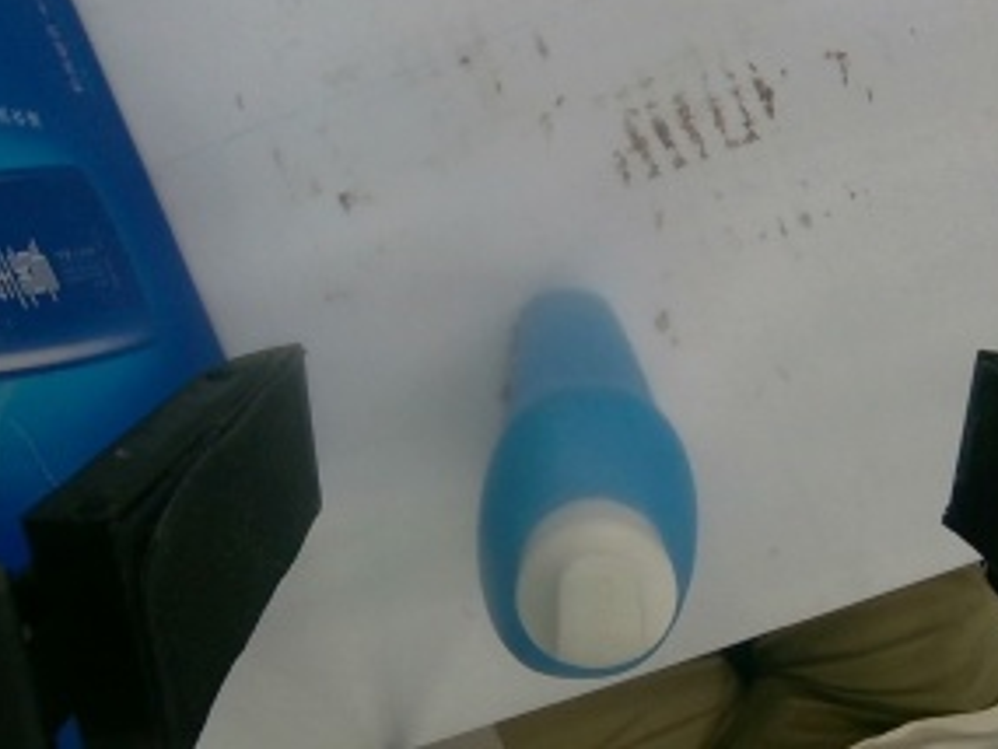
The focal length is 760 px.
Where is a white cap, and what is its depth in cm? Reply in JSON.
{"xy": [597, 589], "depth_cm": 14.8}
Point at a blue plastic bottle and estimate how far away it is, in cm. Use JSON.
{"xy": [590, 488], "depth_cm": 16.2}
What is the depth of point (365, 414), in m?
0.339
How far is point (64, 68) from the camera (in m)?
0.281
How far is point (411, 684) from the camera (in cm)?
36.5
